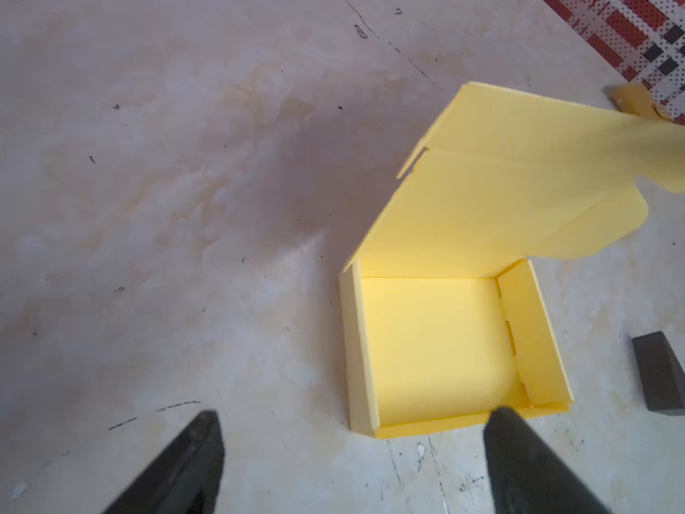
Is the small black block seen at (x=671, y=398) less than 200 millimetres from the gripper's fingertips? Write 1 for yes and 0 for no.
0

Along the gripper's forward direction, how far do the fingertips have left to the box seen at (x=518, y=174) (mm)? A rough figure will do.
approx. 124 millimetres

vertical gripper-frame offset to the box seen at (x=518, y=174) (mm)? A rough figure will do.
17 millimetres up

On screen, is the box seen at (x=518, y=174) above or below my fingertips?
above

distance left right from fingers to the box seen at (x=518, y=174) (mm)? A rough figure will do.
87 millimetres to the right

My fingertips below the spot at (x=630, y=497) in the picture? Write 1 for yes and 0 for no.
0

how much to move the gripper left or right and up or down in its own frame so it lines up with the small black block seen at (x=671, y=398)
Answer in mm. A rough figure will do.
265 millimetres to the right / 181 millimetres down

